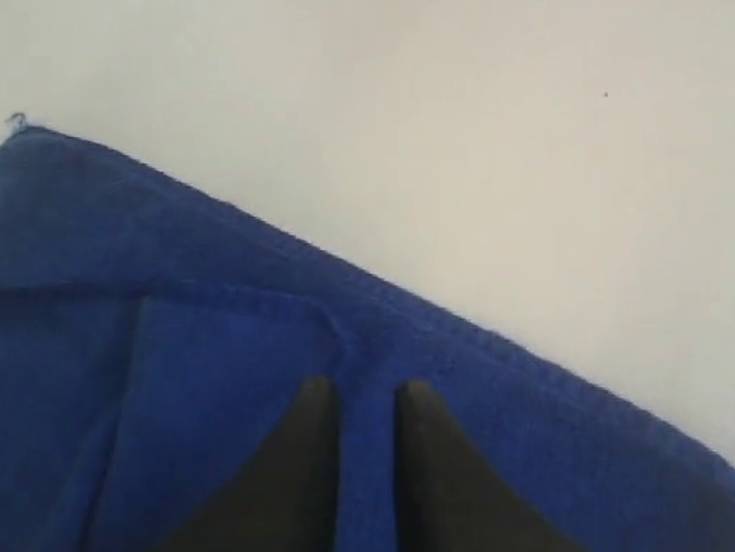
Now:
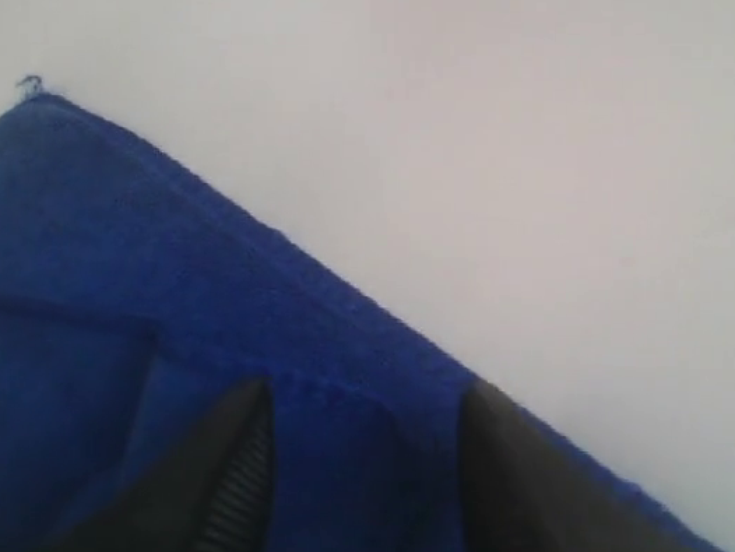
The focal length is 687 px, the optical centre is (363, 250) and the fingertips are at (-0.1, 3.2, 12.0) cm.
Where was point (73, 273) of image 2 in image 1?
[72, 260]
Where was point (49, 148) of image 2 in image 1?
[39, 169]
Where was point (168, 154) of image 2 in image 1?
[136, 159]
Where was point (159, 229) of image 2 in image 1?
[137, 216]
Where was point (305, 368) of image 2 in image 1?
[255, 287]
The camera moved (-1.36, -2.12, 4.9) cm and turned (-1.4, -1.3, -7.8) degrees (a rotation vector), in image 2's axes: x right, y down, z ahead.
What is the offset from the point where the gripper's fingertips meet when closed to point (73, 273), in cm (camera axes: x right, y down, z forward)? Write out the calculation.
In image 1: (72, 260)
Lens distortion: small
With the camera's turn undone = (72, 260) rotated by (1.4, 1.3, 7.8) degrees = (92, 205)
Shift in y = 205 - 273 = -68 px
Pixels from centre = 205 - 250 = -45 px
Depth = (focal length × move down - pixels from centre × move ahead) / shift = (687 × (-2.12) - (-45) × 4.9) / (-68) = (-1456.44 - (-220.5)) / (-68) = -1235.94 / (-68) = 18.2 cm
Right of the camera = (x - centre x) × depth / focal length = (73 - 363) × 18.2 / 687 = -7.7 cm
Down from the camera = (y - centre y) × depth / focal length = (273 - 250) × 18.2 / 687 = 0.6 cm
Offset = (right, down, depth) - fingertips = (-7.7, 0.6, 18.2) - (-0.1, 3.2, 12.0) = (-7.6, -2.6, 6.2) cm
Between the fingers? no
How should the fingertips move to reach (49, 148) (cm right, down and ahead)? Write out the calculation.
In image 1: (39, 169)
Lens distortion: small
With the camera's turn undone = (39, 169) rotated by (1.4, 1.3, 7.8) degrees = (72, 111)
Shift in y = 111 - 148 = -37 px
Pixels from centre = 111 - 250 = -139 px
Depth = (focal length × move down - pixels from centre × move ahead) / shift = (687 × (-2.12) - (-139) × 4.9) / (-37) = (-1456.44 - (-681.1)) / (-37) = -775.34 / (-37) = 21.0 cm
Right of the camera = (x - centre x) × depth / focal length = (49 - 363) × 21.0 / 687 = -9.6 cm
Down from the camera = (y - centre y) × depth / focal length = (148 - 250) × 21.0 / 687 = -3.1 cm
Offset = (right, down, depth) - fingertips = (-9.6, -3.1, 21.0) - (-0.1, 3.2, 12.0) = (-9.5, -6.3, 9.0) cm
Between the fingers? no
